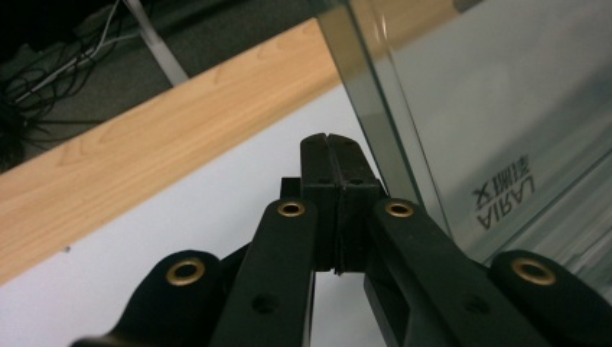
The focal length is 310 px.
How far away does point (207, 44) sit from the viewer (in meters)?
1.365

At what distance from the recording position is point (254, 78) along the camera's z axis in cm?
24.4

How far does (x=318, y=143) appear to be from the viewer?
0.117 metres

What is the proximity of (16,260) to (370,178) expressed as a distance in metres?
0.206

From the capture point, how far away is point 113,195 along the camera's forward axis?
195 mm

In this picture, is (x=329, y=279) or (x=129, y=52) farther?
(x=129, y=52)

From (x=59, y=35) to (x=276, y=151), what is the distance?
1.789m

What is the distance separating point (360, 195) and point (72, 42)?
1.853 metres

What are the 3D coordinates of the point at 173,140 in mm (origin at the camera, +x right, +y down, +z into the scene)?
(-91, -22, 215)

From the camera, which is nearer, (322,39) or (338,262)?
(338,262)

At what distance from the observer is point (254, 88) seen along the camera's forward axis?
238 millimetres

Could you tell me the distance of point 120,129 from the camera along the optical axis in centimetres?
22.6

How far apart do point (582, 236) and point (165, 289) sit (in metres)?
0.168

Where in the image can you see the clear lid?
(490, 109)

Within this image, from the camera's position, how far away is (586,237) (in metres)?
0.137

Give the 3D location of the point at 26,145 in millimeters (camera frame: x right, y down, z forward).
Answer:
(-993, -100, 1105)

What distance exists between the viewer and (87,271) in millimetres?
149

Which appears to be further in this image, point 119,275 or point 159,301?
point 119,275
